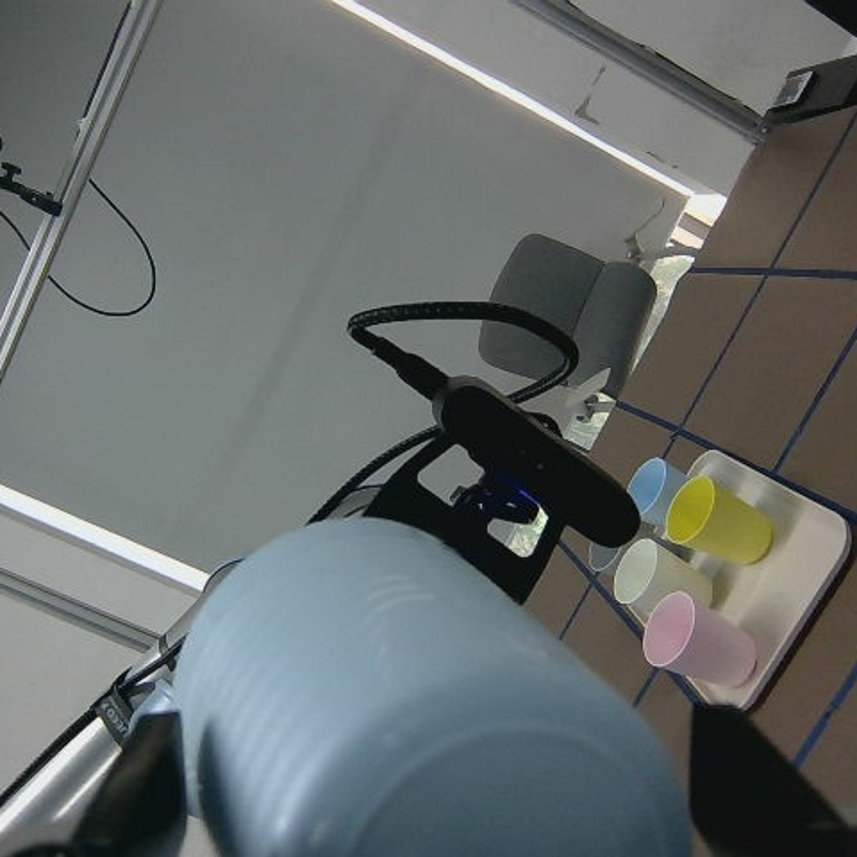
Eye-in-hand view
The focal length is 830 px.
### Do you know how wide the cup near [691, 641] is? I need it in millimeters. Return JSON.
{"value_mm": 62}

